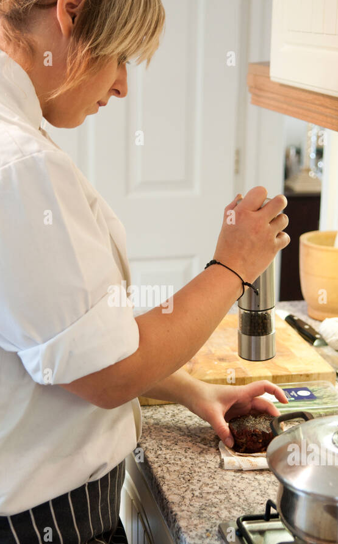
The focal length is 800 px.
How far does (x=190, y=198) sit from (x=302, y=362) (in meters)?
1.53

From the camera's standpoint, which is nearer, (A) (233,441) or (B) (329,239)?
(A) (233,441)

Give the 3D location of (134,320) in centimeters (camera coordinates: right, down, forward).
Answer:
(-4, 6, 94)

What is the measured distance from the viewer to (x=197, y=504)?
109cm

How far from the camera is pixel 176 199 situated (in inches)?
115

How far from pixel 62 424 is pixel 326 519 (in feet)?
1.09

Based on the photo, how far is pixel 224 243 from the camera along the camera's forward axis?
1073mm

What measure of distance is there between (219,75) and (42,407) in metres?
2.13

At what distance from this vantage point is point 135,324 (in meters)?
0.92

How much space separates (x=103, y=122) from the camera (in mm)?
2772

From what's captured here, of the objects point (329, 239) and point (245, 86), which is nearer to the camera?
point (329, 239)

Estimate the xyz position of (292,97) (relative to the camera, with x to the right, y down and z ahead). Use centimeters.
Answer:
(22, -32, 149)

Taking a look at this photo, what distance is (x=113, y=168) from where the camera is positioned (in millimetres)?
2828

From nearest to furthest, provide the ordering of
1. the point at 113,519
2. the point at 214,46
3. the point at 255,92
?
the point at 113,519
the point at 255,92
the point at 214,46

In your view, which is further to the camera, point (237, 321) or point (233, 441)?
point (237, 321)

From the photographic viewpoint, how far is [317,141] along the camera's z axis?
13.4 ft

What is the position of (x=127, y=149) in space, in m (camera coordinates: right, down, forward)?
(-0.15, -0.43, 2.83)

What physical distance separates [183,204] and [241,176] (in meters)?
0.26

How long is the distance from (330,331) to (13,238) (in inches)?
40.2

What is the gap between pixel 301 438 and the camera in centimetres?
92

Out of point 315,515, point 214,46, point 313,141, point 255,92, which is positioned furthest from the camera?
point 313,141

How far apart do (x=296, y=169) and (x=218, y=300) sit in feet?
10.7

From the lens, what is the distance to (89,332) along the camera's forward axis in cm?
85
